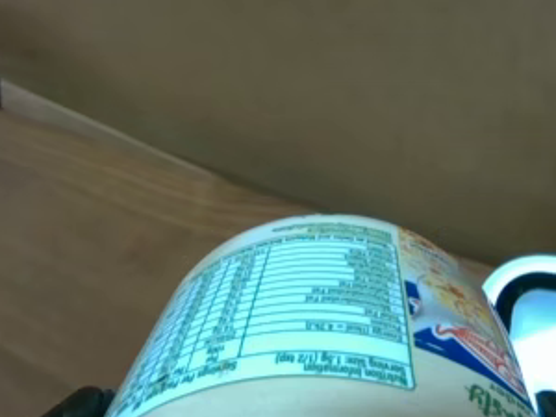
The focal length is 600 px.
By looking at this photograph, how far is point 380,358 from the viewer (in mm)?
74

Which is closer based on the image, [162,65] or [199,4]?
[199,4]

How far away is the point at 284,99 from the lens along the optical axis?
0.363 metres

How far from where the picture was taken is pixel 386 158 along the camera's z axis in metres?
0.339

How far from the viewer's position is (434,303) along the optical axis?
87 mm

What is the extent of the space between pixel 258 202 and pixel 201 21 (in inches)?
4.91

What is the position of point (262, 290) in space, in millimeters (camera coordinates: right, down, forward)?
(-2, 12, 89)

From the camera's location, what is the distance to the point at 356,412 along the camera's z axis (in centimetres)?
6.6

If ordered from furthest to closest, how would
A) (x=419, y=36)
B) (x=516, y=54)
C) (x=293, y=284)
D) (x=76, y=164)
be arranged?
(x=76, y=164)
(x=419, y=36)
(x=516, y=54)
(x=293, y=284)

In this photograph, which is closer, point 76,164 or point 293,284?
point 293,284

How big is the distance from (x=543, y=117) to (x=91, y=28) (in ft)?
1.148

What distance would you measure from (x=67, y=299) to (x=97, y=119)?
0.243 m

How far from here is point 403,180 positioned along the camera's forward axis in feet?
1.131

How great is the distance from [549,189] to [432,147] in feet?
0.202

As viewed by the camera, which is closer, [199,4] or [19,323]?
[199,4]

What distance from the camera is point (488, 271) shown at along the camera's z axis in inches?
12.94

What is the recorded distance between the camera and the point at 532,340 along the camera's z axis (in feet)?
0.683

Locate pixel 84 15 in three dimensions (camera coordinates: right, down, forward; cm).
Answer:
(-14.4, -14.4, 45.9)

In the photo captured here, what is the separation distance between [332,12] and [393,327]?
0.229 m

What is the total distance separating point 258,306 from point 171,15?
12.94 inches

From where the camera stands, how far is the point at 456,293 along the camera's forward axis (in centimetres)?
9.4

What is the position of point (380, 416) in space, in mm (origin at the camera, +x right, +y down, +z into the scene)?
(11, 23, 66)

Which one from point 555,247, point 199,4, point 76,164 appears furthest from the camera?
point 76,164
